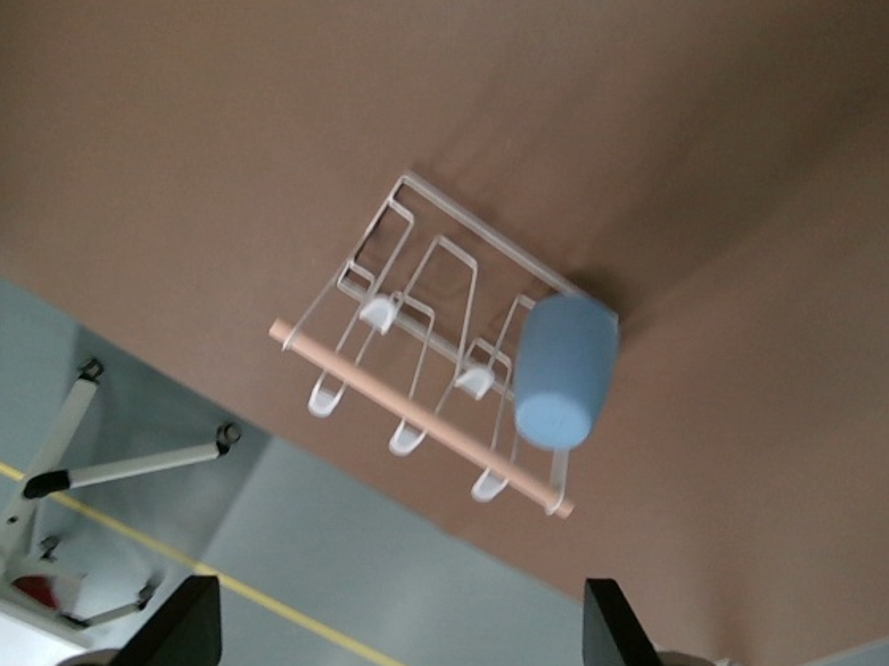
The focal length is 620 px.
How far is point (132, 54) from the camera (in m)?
0.495
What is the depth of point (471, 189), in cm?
50.3
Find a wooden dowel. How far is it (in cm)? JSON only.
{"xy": [355, 377], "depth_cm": 42.0}
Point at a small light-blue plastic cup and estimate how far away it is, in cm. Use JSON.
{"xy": [568, 350], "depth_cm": 45.9}
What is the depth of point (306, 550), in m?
2.428
